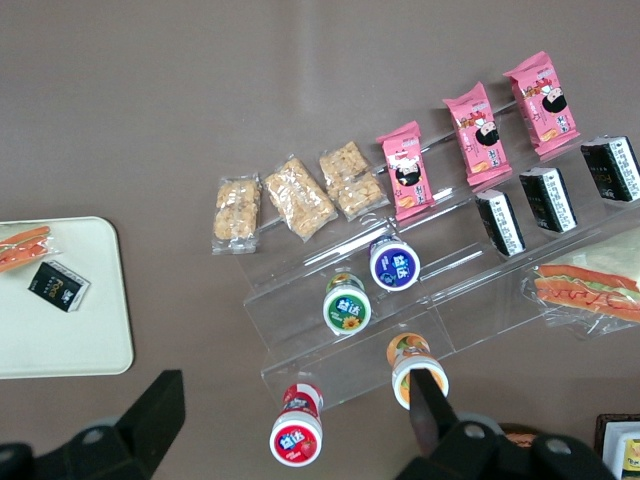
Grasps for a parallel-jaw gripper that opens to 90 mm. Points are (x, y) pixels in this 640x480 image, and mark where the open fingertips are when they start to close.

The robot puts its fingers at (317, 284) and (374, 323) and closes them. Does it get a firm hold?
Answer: Yes

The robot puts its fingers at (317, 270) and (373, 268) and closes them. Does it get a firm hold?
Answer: No

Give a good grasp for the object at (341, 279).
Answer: [[316, 304], [377, 302]]

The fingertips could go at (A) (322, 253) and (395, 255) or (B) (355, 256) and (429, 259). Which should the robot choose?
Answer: B

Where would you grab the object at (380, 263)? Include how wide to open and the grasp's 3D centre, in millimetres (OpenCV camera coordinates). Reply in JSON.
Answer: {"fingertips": [[364, 278], [419, 245]], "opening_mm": 76, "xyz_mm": [80, 25, 461]}

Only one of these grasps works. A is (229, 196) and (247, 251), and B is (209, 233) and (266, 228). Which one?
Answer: B

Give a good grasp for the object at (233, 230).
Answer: [[211, 214], [265, 216]]

